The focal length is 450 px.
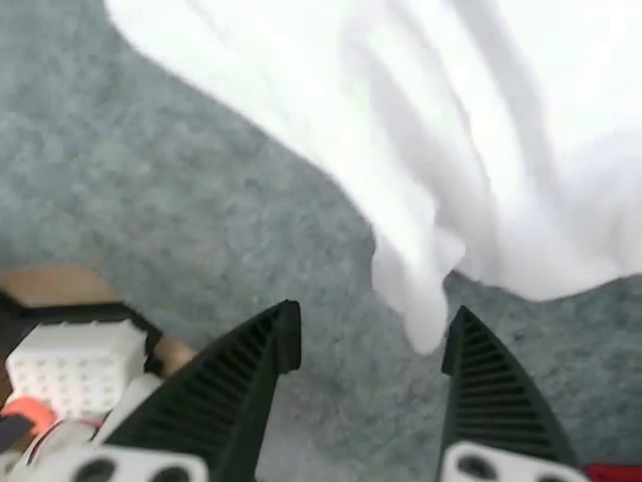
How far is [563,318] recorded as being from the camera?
137mm

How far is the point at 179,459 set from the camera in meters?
0.073

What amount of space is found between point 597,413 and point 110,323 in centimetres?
17.7

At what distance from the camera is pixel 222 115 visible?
0.120 m

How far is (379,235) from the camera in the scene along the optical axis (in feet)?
0.422

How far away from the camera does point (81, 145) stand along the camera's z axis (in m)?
0.133

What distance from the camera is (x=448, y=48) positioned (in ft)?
0.332

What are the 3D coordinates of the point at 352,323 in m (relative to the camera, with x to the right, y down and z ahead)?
(0.008, 0.028, 0.153)

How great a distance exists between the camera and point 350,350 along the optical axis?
0.527ft

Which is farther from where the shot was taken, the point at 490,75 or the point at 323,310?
the point at 323,310

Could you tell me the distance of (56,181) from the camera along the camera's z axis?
0.467 ft

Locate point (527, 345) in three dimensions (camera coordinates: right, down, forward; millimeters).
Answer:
(63, 33, 145)

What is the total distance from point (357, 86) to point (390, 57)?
1.0 centimetres

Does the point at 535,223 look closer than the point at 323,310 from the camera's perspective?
Yes

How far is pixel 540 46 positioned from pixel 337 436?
16.0 centimetres

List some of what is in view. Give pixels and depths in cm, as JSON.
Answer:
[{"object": "white shirt", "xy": [420, 202], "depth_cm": 12.2}]

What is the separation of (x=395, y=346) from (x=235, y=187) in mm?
76

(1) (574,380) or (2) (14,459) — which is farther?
(2) (14,459)
